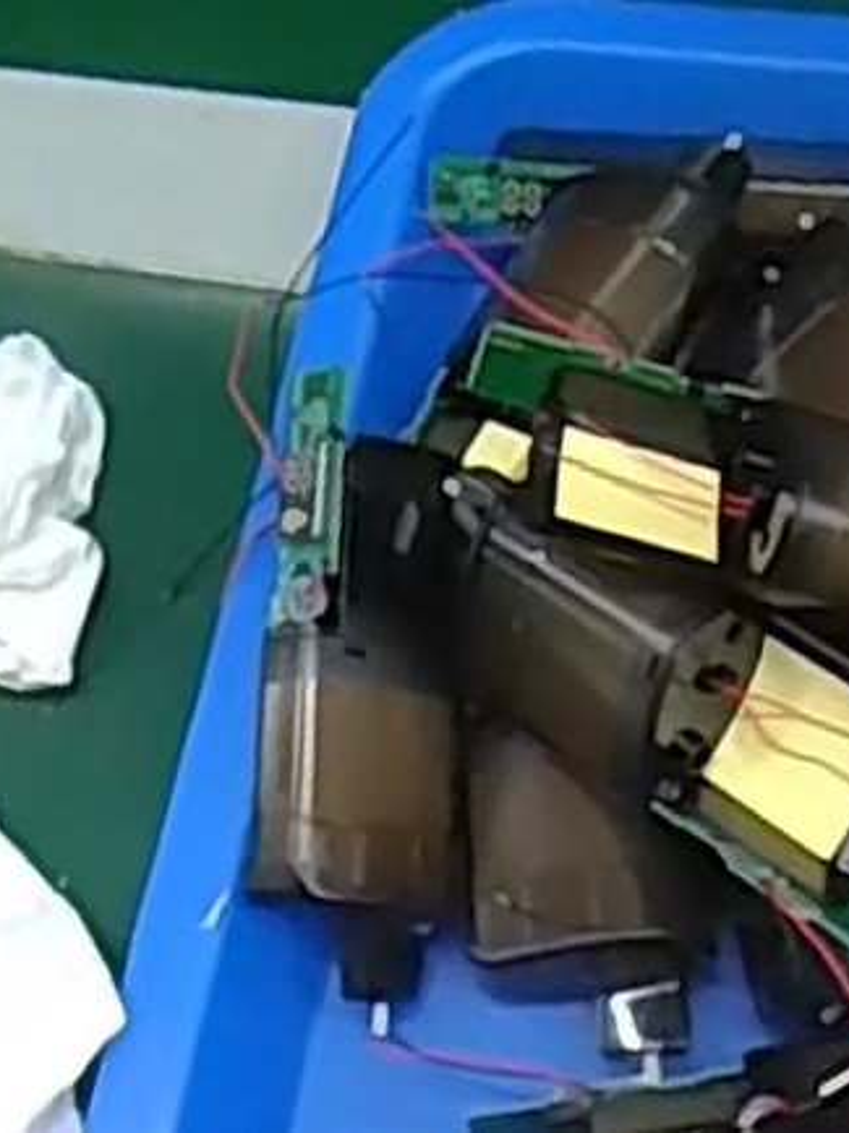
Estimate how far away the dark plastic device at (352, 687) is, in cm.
32.6
